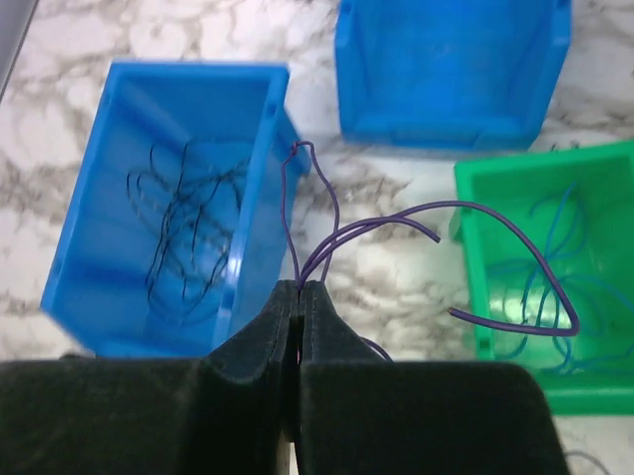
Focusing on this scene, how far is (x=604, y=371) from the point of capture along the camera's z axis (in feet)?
0.940

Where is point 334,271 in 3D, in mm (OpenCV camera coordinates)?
(16, 31, 357)

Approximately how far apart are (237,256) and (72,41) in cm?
42.7

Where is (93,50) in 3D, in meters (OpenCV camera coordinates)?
(-0.273, -0.229, 0.475)

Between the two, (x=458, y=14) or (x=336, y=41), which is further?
(x=458, y=14)

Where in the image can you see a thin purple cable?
[336,222]

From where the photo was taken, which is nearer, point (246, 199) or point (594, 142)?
point (246, 199)

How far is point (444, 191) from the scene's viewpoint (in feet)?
1.150

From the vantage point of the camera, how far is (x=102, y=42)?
0.475 meters

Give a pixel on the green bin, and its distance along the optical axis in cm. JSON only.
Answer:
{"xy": [501, 297], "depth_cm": 31.9}

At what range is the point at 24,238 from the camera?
0.438m

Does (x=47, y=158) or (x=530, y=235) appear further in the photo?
(x=47, y=158)

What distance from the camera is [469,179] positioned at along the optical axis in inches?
10.59

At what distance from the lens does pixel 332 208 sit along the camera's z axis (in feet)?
1.212

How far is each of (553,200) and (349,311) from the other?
19.6cm

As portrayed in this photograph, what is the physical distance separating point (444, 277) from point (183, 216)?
0.841 feet

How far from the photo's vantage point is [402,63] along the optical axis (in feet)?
1.252

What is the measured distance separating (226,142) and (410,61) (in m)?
0.200

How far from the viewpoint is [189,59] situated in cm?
44.1
